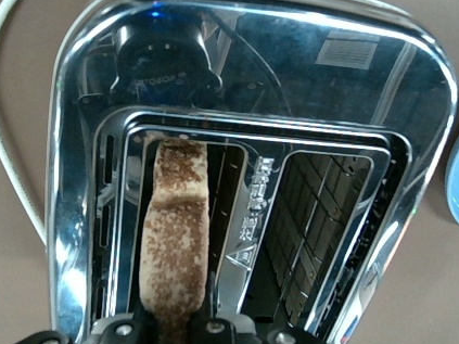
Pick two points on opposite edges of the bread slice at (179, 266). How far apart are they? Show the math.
Real size: about 2.1 cm
Edge pixels: (140, 264), (207, 268)
Apparent size = sqrt((207 - 140)^2 + (268 - 264)^2) = 67 px
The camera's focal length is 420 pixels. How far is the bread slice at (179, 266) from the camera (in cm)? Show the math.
Depth = focal length * real size / apparent size = 420 * 2.1 / 67 = 13.2 cm
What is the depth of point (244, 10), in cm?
12.8
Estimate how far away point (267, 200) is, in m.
0.164
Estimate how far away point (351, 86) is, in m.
0.144
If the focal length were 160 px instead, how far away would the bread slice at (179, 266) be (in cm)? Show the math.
Depth = focal length * real size / apparent size = 160 * 2.1 / 67 = 5.0 cm
